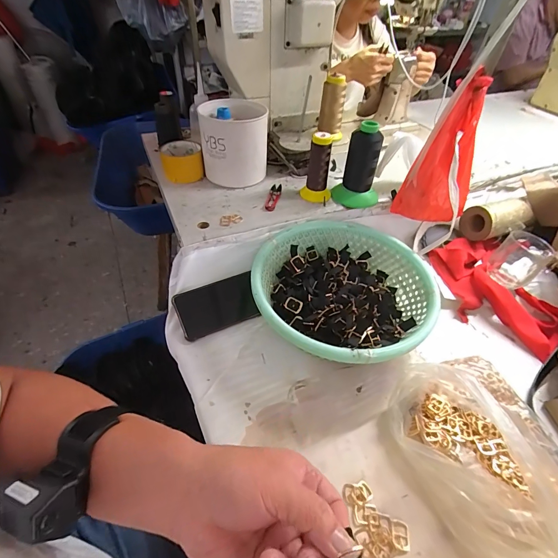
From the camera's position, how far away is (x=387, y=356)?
1.301 ft

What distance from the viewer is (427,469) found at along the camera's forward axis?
0.374 m

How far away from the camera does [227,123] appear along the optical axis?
596 millimetres

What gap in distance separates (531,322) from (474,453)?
24.3 cm

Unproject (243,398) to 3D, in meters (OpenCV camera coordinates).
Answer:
(-0.047, 0.160, 0.442)

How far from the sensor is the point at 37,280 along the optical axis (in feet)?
5.421

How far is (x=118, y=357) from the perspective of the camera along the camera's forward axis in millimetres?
1191

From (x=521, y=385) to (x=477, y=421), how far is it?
0.110m

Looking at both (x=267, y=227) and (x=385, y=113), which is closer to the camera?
(x=267, y=227)

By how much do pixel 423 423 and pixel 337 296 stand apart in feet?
0.635

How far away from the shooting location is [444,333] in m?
0.532

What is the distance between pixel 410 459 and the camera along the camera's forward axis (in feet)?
1.261

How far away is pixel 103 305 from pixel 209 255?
4.123ft

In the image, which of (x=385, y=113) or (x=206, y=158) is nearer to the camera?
(x=206, y=158)

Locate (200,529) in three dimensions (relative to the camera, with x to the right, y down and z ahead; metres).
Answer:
(-0.049, 0.157, 0.207)

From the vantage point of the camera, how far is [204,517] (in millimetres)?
203

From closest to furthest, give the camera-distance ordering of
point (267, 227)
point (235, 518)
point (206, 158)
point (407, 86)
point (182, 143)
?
point (235, 518) < point (267, 227) < point (206, 158) < point (182, 143) < point (407, 86)

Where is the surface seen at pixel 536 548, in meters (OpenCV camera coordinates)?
(0.244, 0.255, 0.313)

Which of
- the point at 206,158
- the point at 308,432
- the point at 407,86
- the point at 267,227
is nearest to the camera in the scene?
the point at 308,432

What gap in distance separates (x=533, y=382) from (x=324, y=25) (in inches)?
26.08

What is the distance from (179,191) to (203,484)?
1.903 feet

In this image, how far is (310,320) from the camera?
0.451 metres

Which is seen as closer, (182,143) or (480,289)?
(480,289)
